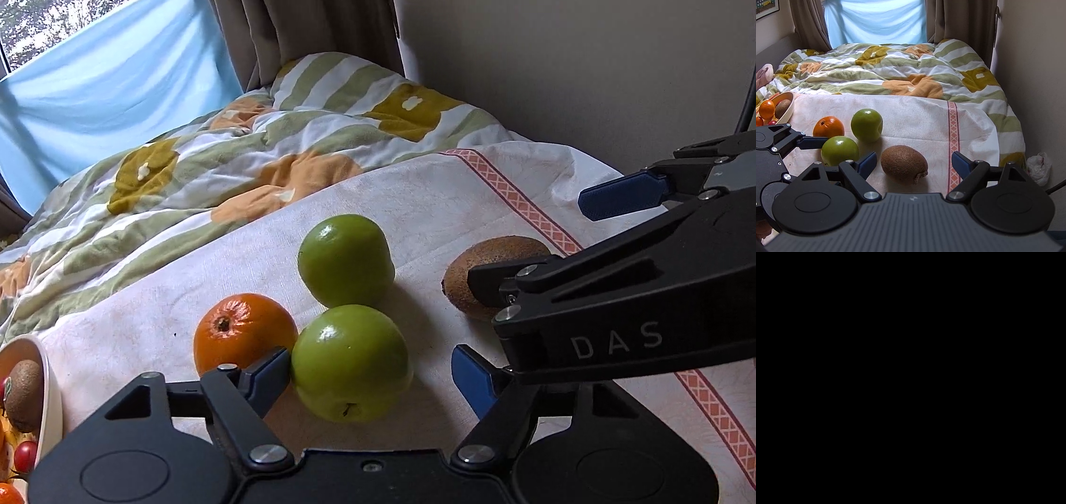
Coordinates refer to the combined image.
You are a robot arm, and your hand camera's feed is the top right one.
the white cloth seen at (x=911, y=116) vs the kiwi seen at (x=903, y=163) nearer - the kiwi
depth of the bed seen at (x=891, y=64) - 0.77 metres
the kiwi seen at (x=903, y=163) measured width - 0.04 metres
